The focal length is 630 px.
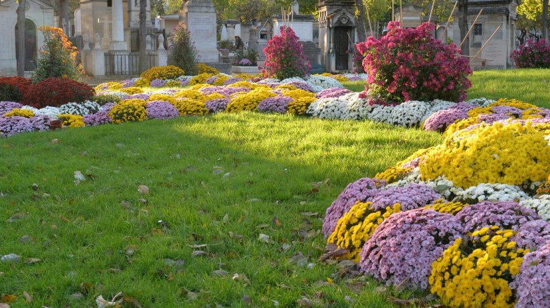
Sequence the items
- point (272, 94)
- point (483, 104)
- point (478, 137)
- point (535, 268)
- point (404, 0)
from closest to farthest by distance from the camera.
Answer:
point (535, 268)
point (478, 137)
point (483, 104)
point (272, 94)
point (404, 0)

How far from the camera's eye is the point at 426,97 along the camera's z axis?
10.9 m

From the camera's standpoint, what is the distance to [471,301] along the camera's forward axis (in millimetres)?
3719

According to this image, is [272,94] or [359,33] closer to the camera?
[272,94]

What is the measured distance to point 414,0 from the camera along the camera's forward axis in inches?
2480

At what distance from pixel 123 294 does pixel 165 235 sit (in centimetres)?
116

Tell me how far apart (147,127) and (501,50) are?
27.0 metres

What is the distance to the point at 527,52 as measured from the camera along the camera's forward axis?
19811mm

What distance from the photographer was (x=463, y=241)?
4111mm

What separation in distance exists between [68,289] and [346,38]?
2696 cm

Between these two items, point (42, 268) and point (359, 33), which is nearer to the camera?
point (42, 268)

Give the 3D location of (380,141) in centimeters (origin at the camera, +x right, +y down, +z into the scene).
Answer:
(146, -17, 869)

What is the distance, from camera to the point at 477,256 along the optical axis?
391cm

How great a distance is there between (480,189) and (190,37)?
2247cm

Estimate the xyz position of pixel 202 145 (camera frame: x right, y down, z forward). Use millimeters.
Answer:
(-1018, -120, 8991)

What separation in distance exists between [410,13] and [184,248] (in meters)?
29.4

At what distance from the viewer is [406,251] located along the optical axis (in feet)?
13.7

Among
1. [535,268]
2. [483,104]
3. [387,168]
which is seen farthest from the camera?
[483,104]

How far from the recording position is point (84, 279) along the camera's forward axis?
14.5 feet

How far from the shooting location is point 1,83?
14410mm

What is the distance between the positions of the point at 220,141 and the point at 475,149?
475 cm

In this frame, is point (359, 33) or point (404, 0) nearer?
point (359, 33)

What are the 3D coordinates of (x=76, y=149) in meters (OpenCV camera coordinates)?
(-2.80, -0.08, 9.16)
